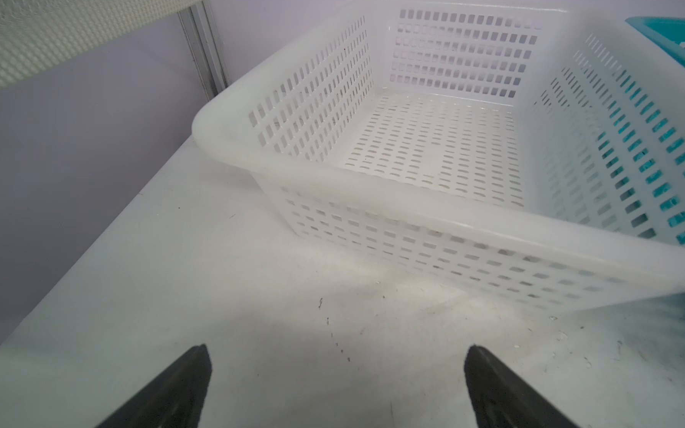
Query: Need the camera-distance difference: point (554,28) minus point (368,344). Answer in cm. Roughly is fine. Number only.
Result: 13
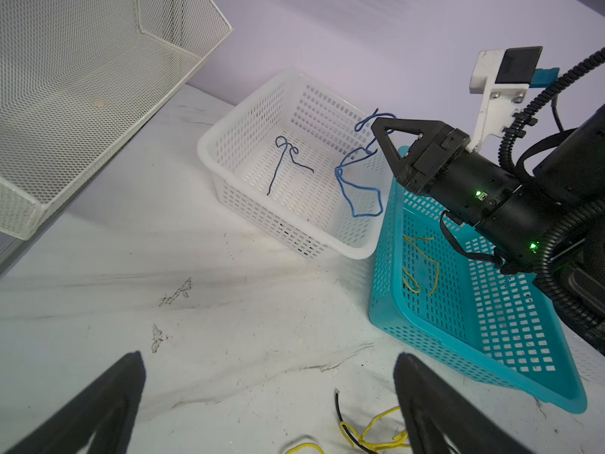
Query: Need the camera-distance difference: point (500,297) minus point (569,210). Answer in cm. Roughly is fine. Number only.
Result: 24
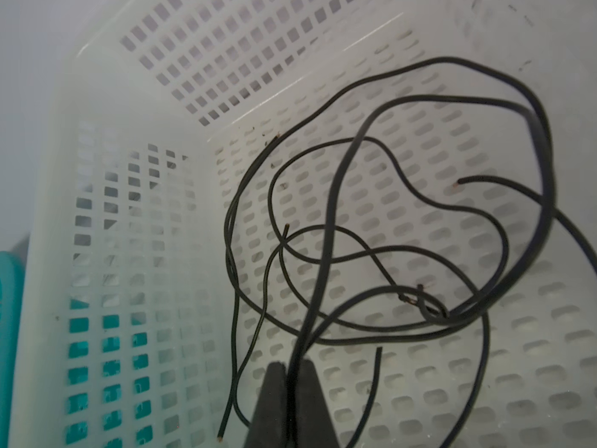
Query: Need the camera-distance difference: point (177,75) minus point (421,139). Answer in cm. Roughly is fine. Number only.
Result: 3
